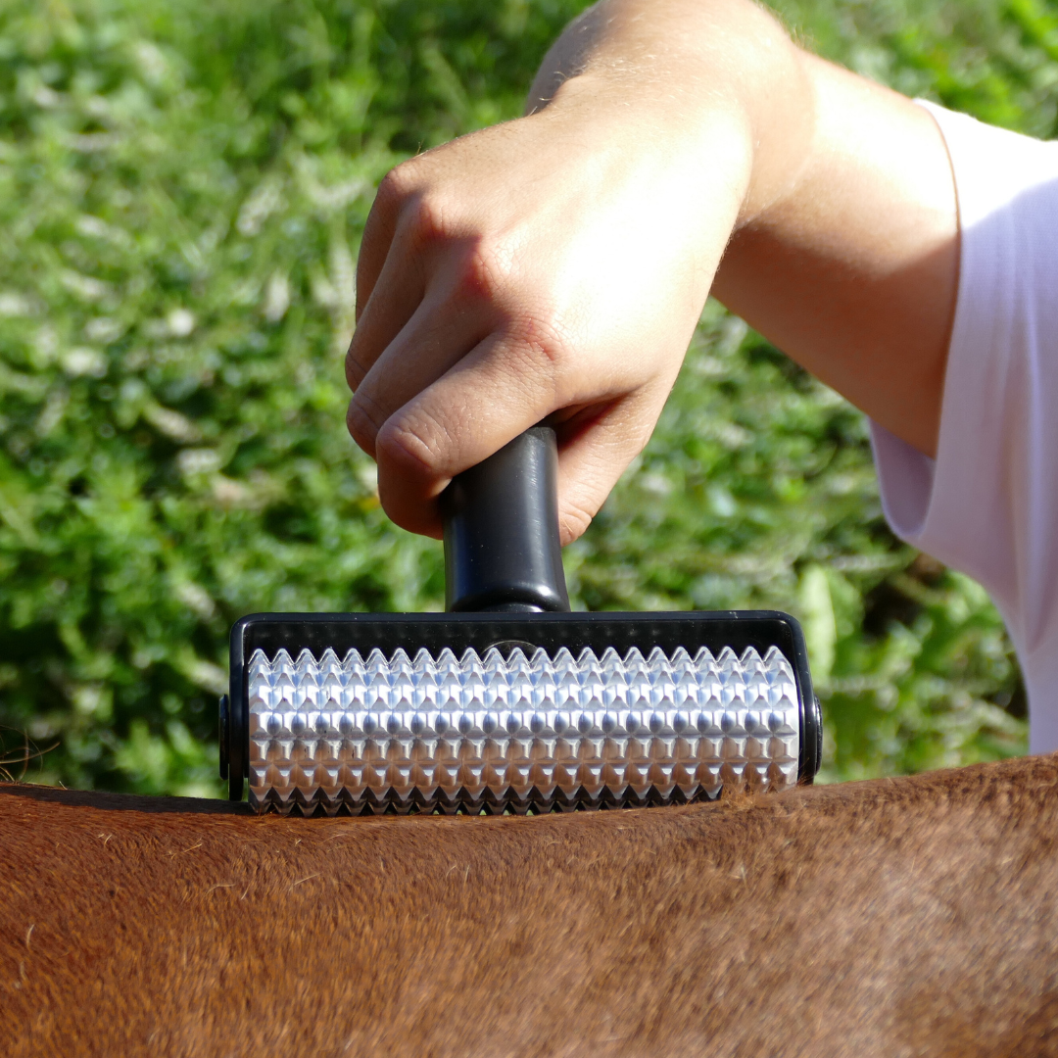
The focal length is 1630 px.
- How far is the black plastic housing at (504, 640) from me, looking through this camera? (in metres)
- 0.363 metres.
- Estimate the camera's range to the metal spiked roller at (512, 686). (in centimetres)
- 34.9 centimetres.
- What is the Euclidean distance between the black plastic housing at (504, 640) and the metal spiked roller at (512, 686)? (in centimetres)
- 1.6 centimetres.
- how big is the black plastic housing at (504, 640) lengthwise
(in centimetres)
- 12.7 centimetres.
